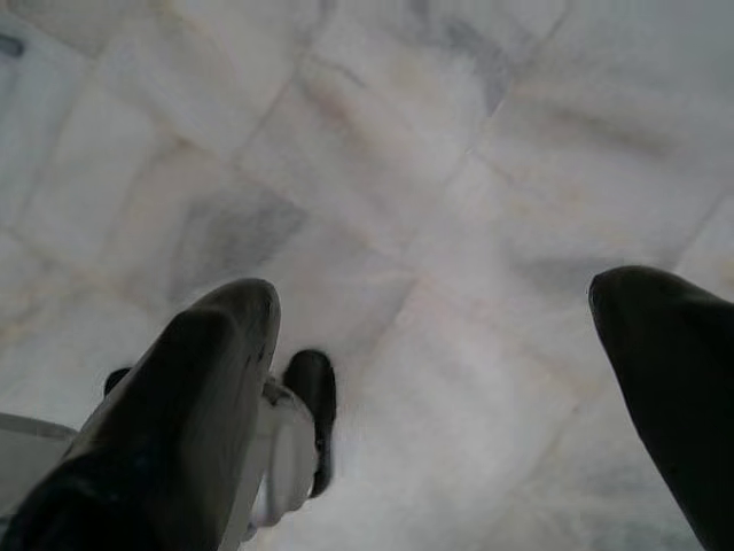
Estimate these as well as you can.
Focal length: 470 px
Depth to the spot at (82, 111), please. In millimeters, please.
670
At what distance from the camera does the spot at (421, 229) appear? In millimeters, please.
636
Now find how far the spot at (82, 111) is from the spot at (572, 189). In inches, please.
27.9
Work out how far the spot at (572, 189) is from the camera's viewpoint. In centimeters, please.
62.7
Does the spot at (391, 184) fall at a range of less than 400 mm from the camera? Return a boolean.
False
